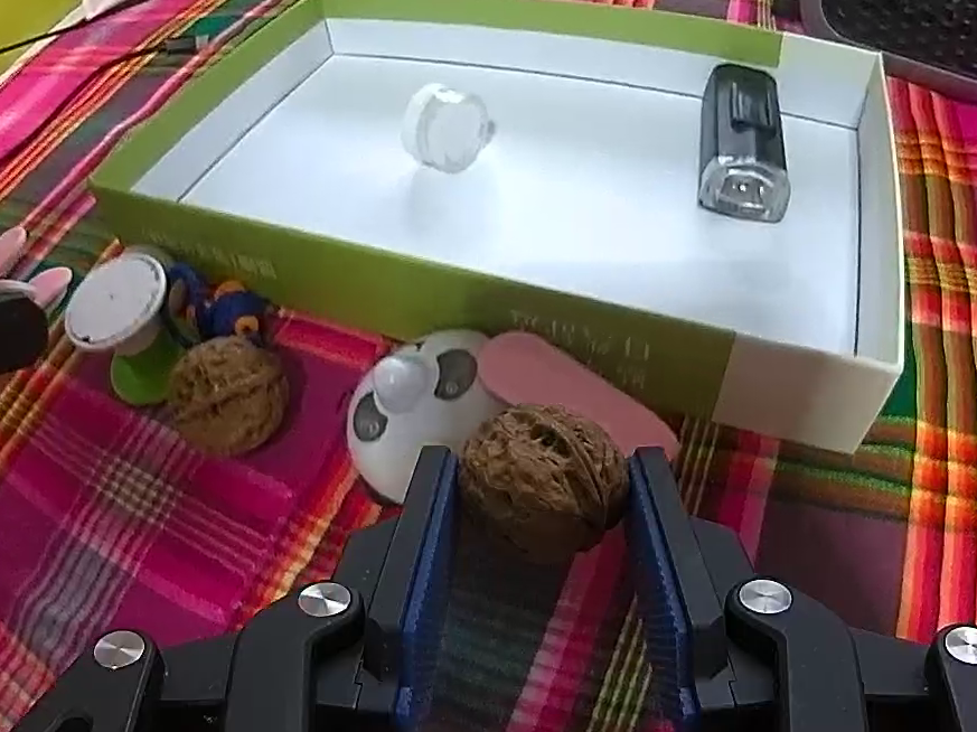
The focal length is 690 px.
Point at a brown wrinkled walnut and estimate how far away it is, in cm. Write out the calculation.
Location: (544, 479)
Edges: (486, 421), (605, 532)
Apparent size = sqrt((605 - 486)**2 + (532 - 421)**2) = 163 px
Physical size ~ 2.7 cm
Depth = focal length * physical size / apparent size = 690 * 2.7 / 163 = 11.4 cm
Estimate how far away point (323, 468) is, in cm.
16.2
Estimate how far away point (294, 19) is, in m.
0.271
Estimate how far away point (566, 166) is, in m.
0.233
